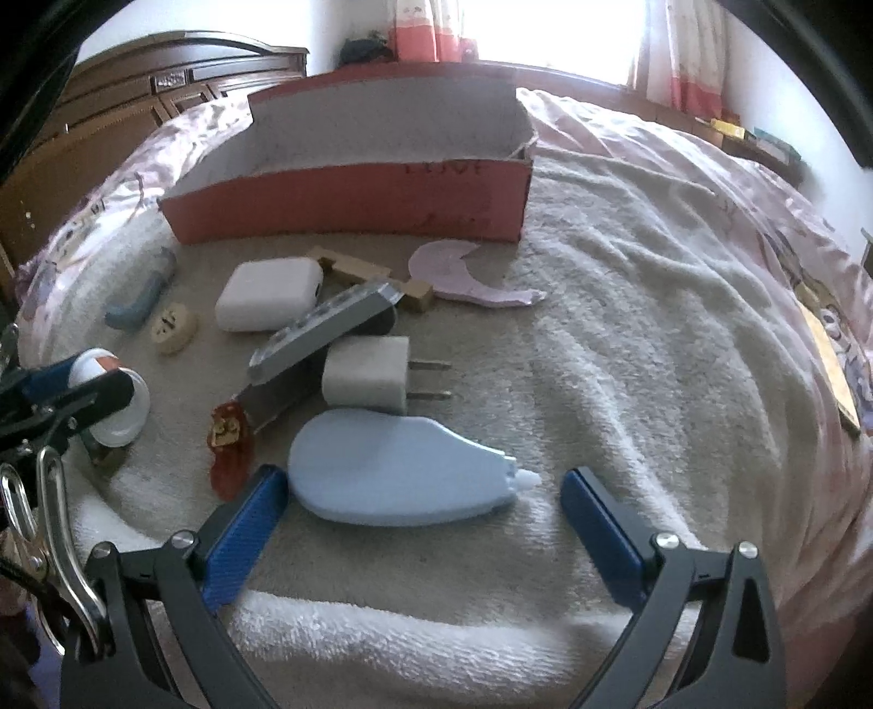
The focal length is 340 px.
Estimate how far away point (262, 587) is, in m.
0.091
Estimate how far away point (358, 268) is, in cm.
15.8
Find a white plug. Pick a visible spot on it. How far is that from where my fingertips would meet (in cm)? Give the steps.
Where the fingertips would meet: pixel (424, 465), depth ≈ 12.9 cm
White plug: pixel (365, 370), depth ≈ 11.0 cm
Ahead = object depth − fingertip depth = 11.0 − 12.9 = -1.9 cm
Right of the fingertips ≈ -2.0 cm
Down from the fingertips ≈ -3.7 cm
Straight-line distance = √(ahead² + right² + down²) = √((-1.9)² + (-2.0)² + (-3.7)²) = 4.6 cm
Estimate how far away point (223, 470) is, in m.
0.109
